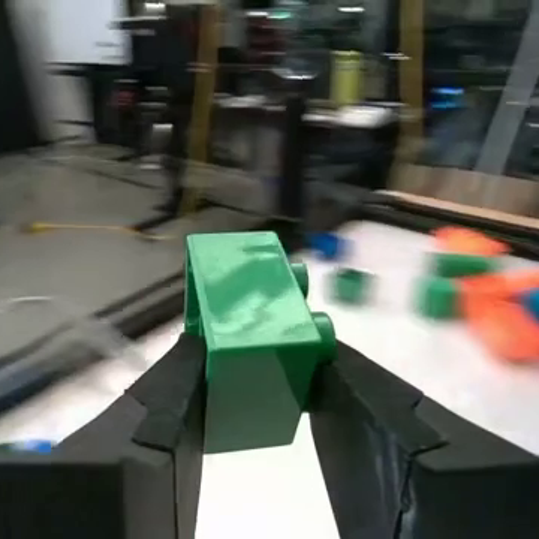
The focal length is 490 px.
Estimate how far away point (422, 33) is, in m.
2.216
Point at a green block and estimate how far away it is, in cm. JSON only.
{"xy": [247, 345], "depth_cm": 8.8}
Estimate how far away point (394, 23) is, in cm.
226.5
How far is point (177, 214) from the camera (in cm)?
312.5
